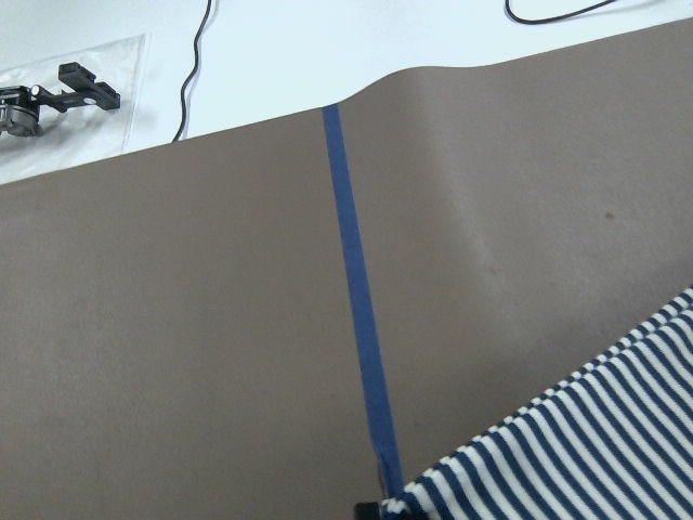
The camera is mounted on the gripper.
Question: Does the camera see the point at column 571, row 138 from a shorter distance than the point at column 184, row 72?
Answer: yes

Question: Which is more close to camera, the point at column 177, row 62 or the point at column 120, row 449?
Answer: point at column 120, row 449

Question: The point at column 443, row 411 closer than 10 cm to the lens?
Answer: no

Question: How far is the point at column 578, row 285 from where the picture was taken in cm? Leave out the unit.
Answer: 22.2

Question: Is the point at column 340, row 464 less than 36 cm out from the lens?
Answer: yes

